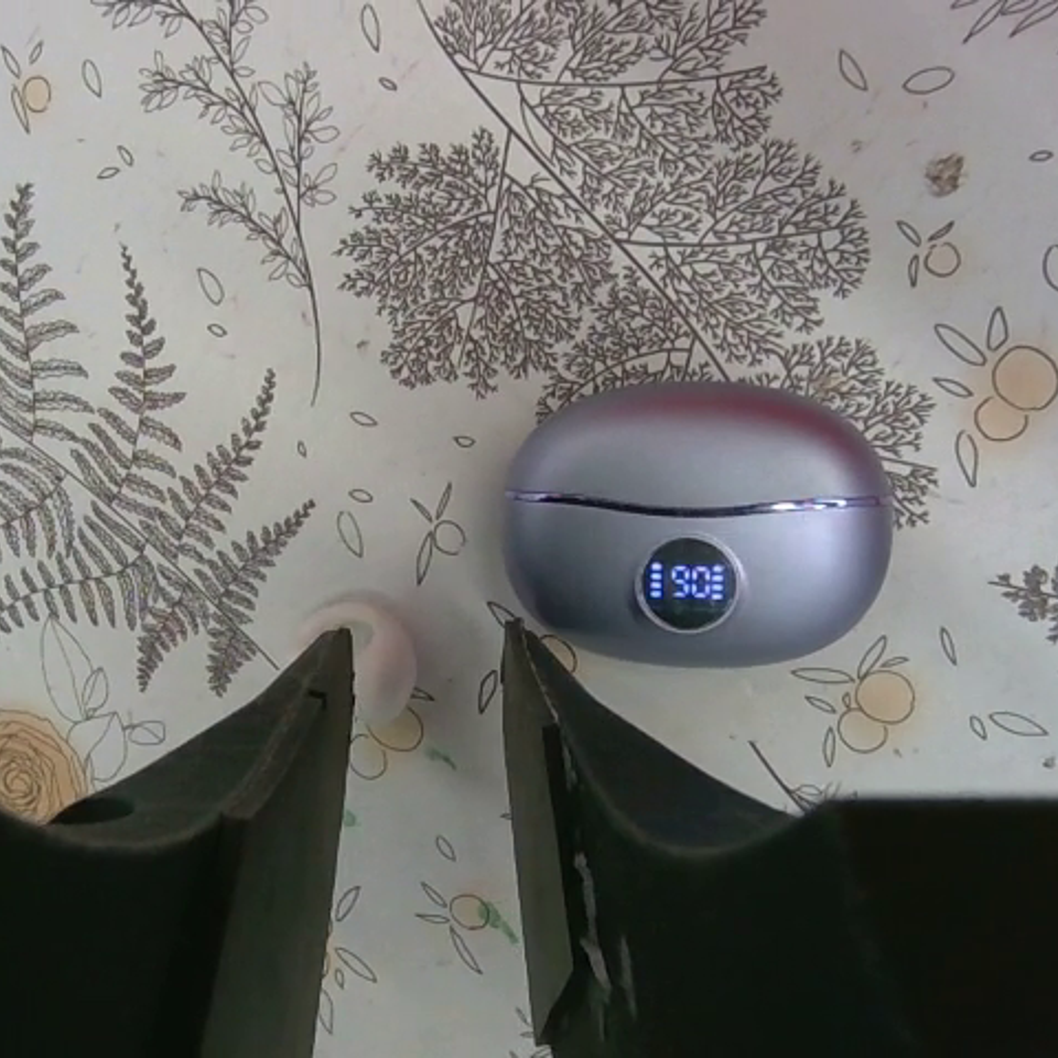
> teleop here, will the charging case at column 695, row 523 fit between the pads at 34 mm open?
No.
